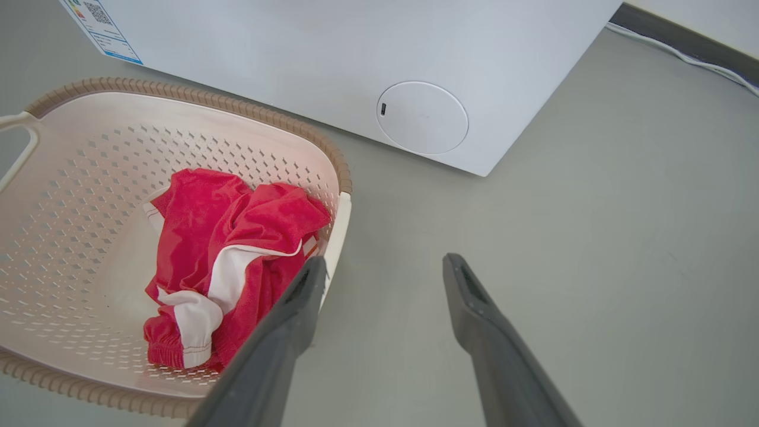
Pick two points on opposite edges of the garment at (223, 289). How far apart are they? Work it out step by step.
True size ~ 18.9 cm
Edges: (210, 366), (242, 181)
Apparent size = sqrt((242 - 210)**2 + (366 - 181)**2) = 188 px
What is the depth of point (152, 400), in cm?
21.5
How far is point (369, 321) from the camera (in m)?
0.345
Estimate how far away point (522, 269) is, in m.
0.381
